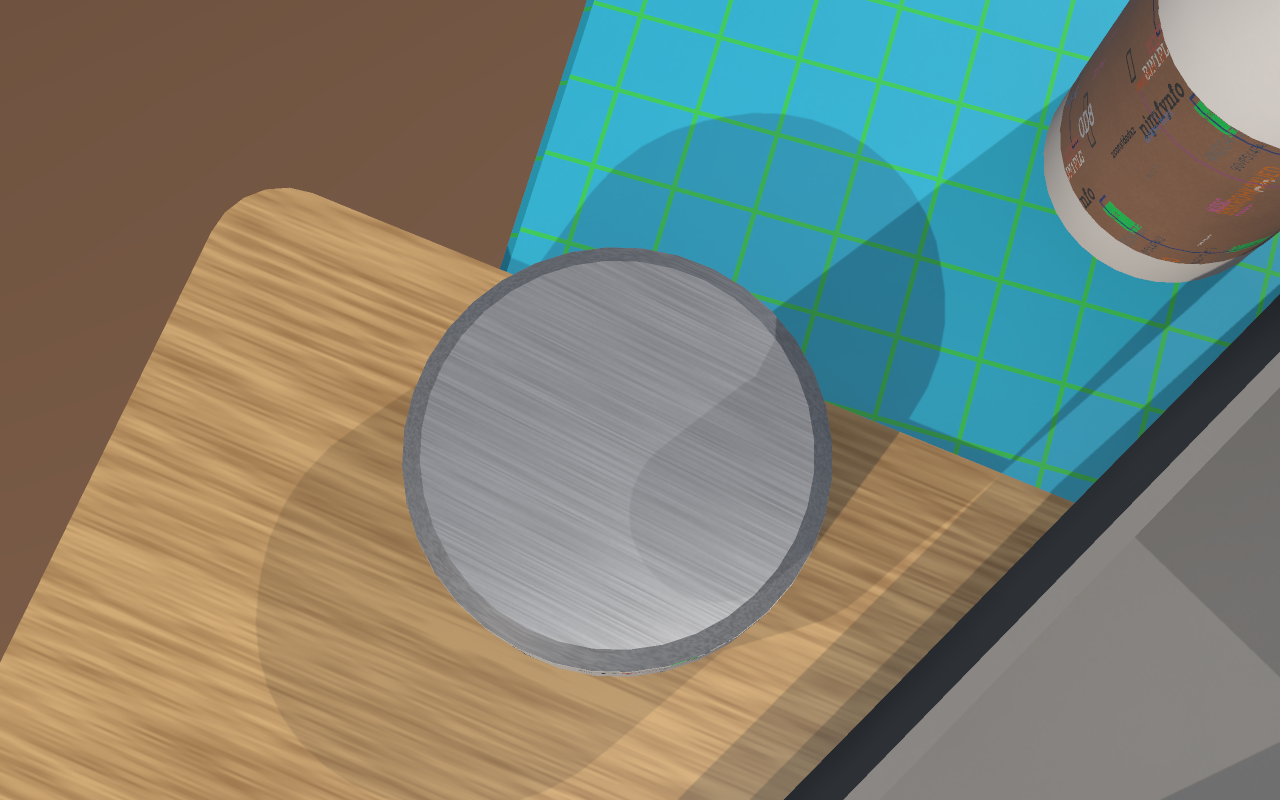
The can located at (x=617, y=461) is how far from the camera, in m? -> about 0.318 meters
The surface at (x=1089, y=159) is how far from the camera, in m? -> about 0.338 meters
The surface at (x=1089, y=672) is how far from the camera, in m? -> about 0.342 meters
The surface at (x=923, y=777) is how far from the camera, in m? -> about 0.337 meters
